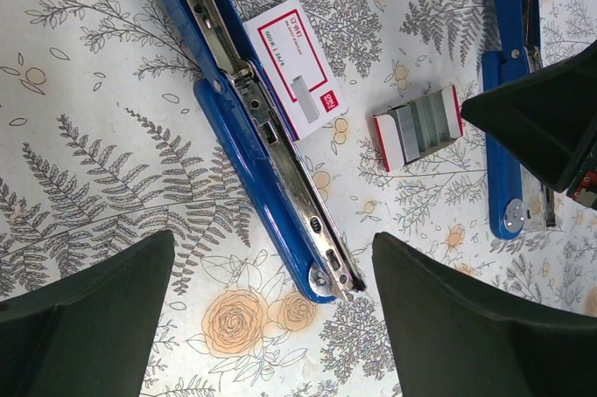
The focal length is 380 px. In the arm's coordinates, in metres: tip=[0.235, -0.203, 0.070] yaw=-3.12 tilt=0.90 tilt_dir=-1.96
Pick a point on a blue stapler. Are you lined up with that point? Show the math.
Blue stapler: at (235, 94)
Spot straight below the gripper: (223, 218)
Gap right in the image ≈ -0.003 m
Gap up in the image ≈ 0.062 m
Image right, in the arm's axes = (cos(yaw), sin(yaw)) = (cos(-3.12), sin(-3.12)) = (-1.000, -0.022)
Image up, in the arm's axes = (-sin(yaw), cos(yaw)) = (0.022, -1.000)
Move = gap right · image right + gap up · image up = -0.003 · (-1.000, -0.022) + 0.062 · (0.022, -1.000) = (0.004, -0.062) m
Goal = tip + move = (0.235, -0.203) + (0.004, -0.062) = (0.239, -0.265) m
Distance to move = √(0.004² + (-0.062)²) = 0.062 m
Lined up (within 0.02 m)? 0.062 ≥ 0.02, so no
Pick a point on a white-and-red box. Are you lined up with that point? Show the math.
White-and-red box: at (286, 44)
Spot straight below the gripper: (223, 218)
Gap right in the image ≈ 0.032 m
Gap up in the image ≈ 0.093 m
Image right, in the arm's axes = (cos(yaw), sin(yaw)) = (cos(-3.12), sin(-3.12)) = (-1.000, -0.022)
Image up, in the arm's axes = (-sin(yaw), cos(yaw)) = (0.022, -1.000)
Move = gap right · image right + gap up · image up = 0.032 · (-1.000, -0.022) + 0.093 · (0.022, -1.000) = (-0.030, -0.094) m
Goal = tip + move = (0.235, -0.203) + (-0.030, -0.094) = (0.205, -0.297) m
Distance to move = √((-0.030)² + (-0.094)²) = 0.099 m
Lined up (within 0.02 m)? 0.099 ≥ 0.02, so no
